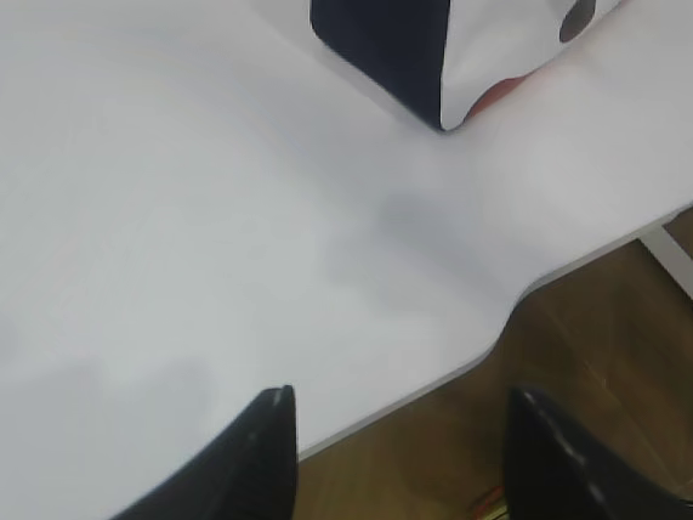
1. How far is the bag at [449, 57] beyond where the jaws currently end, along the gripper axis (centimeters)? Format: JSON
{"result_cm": 25.5}
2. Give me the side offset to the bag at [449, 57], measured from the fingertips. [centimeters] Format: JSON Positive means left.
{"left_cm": -3.0}
